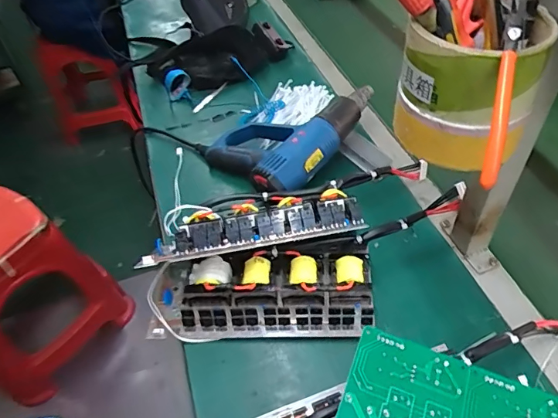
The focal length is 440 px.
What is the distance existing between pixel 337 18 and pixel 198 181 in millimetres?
816

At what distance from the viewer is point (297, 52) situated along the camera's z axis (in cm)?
104.3

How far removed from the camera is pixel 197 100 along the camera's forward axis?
36.13 inches

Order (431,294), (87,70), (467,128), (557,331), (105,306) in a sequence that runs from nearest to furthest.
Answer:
1. (467,128)
2. (557,331)
3. (431,294)
4. (105,306)
5. (87,70)

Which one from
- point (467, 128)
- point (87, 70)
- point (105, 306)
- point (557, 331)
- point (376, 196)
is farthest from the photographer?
point (87, 70)

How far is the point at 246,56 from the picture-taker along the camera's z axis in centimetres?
102.0

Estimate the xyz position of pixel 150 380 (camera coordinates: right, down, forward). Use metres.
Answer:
(-0.350, 0.470, 1.288)

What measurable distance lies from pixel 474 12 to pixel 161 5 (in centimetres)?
103.3

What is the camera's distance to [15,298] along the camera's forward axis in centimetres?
140.8

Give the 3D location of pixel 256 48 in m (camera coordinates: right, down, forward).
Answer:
(-0.053, -0.379, 1.010)

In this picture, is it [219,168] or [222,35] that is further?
[222,35]

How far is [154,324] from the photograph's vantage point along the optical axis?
1.947ft

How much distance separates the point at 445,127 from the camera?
371mm

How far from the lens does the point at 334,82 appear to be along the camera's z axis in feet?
3.32

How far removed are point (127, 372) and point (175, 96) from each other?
842mm

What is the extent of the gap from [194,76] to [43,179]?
1.19 m

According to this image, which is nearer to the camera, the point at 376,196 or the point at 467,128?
the point at 467,128

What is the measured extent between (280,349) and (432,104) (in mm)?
354

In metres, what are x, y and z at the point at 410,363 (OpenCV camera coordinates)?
(0.111, 0.130, 0.368)

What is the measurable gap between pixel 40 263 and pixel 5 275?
77 millimetres

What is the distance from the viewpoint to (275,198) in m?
0.64

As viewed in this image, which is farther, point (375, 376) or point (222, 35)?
point (222, 35)

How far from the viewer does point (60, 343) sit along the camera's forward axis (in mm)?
1248
